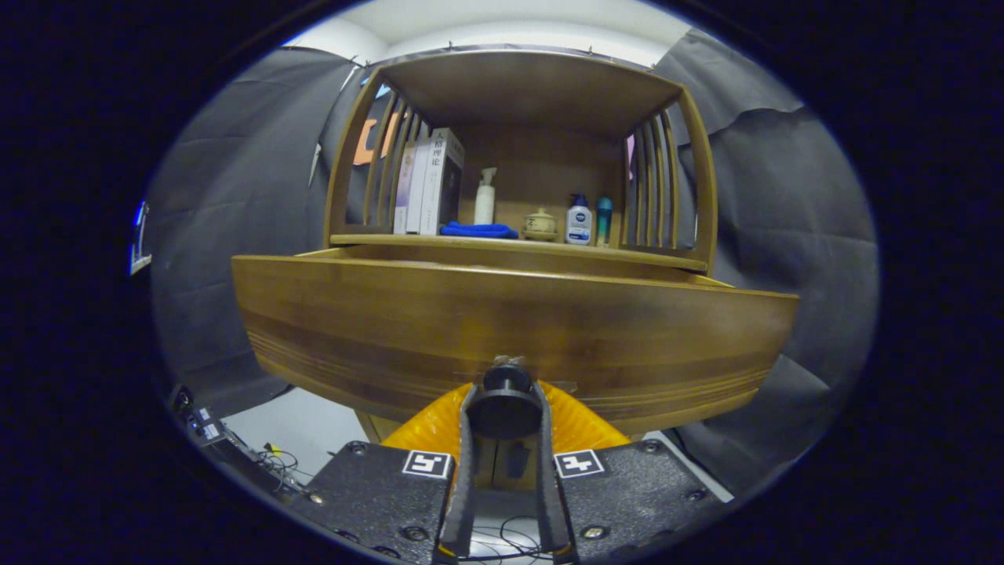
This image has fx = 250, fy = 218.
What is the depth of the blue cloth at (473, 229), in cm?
49.7
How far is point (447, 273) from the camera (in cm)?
12.6
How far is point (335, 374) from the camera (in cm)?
14.2
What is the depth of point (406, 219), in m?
0.462
